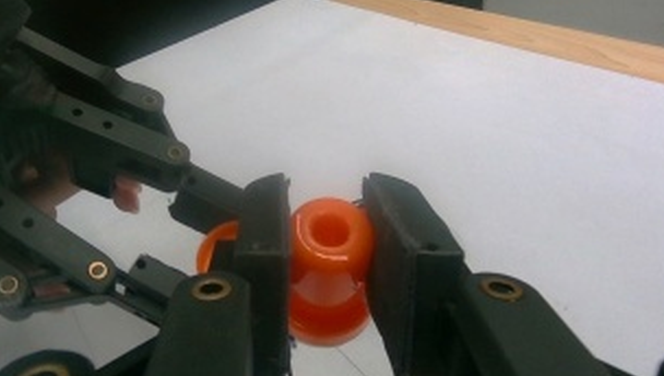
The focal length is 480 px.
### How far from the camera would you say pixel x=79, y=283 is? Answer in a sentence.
The camera sees pixel x=79, y=283 at a depth of 12.3 cm.

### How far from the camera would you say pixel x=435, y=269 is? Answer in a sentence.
The camera sees pixel x=435, y=269 at a depth of 7.5 cm.

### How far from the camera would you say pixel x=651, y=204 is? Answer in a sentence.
The camera sees pixel x=651, y=204 at a depth of 26.4 cm.

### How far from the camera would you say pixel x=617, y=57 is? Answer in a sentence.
The camera sees pixel x=617, y=57 at a depth of 42.3 cm.

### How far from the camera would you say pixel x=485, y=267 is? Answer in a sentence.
The camera sees pixel x=485, y=267 at a depth of 24.3 cm.

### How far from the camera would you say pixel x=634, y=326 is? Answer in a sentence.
The camera sees pixel x=634, y=326 at a depth of 21.2 cm.

